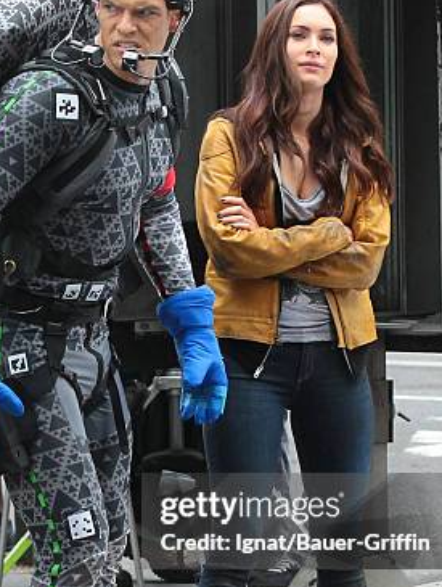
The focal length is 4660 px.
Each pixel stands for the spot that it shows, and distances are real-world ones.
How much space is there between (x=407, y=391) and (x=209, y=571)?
1849cm

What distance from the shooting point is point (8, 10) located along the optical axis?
1068cm

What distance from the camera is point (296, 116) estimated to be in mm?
12163

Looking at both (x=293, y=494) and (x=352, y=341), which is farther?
(x=293, y=494)

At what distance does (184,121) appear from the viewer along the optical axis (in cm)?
1148

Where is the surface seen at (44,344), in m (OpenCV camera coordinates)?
(-0.40, 0.12, 10.63)

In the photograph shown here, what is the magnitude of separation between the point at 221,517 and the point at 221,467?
423mm

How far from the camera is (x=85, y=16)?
10844mm

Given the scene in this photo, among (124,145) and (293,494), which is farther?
(293,494)

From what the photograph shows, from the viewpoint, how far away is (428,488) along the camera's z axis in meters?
17.5

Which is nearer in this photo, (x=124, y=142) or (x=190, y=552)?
(x=124, y=142)

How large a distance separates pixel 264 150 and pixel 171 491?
5062mm

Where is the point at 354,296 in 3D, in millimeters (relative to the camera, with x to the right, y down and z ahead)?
(346, 8, 12117)

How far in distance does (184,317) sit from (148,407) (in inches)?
251

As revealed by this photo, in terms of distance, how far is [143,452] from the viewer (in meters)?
17.7

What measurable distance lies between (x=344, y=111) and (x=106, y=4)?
63.8 inches

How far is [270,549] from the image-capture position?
42.7 ft

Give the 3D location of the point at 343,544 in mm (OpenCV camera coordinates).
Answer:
(311, 638, 11860)

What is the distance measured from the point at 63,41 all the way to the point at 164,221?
2.59 feet

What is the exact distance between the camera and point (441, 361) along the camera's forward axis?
33.6m

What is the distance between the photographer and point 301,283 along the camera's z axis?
39.7 feet
